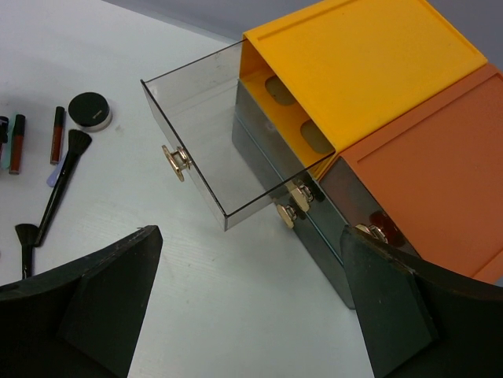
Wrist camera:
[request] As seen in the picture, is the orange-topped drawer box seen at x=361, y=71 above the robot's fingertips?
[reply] yes
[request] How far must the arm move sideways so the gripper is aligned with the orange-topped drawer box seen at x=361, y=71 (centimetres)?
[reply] right by 11.7 centimetres
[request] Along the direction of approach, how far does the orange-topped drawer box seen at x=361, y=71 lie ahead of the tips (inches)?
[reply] approx. 8.8 inches
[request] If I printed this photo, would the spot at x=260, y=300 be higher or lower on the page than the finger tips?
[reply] lower
